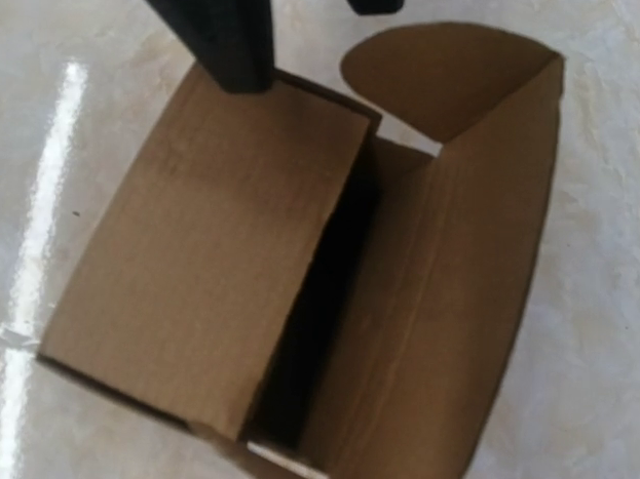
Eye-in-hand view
point [597, 149] camera distance:
30.5 cm.
point [394, 85] distance to camera:
14.1 cm.
depth reading for point [324, 155]:
15.4 cm.
point [324, 155] distance from point [339, 398]:
7.2 cm.
point [461, 263]/point [339, 398] closer to camera:
Point [461, 263].
